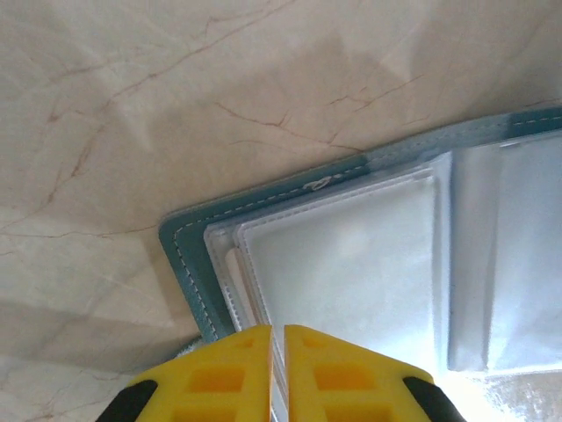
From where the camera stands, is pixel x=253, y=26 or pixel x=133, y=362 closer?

pixel x=253, y=26

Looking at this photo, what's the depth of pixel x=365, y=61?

approximately 8.4 centimetres

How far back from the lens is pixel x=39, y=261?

approximately 8.4 centimetres

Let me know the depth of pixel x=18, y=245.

approximately 8.1 centimetres

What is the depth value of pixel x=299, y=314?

approximately 9.7 centimetres

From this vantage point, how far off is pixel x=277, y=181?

approximately 9.1 centimetres

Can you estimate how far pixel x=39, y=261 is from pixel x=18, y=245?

approximately 0.6 centimetres

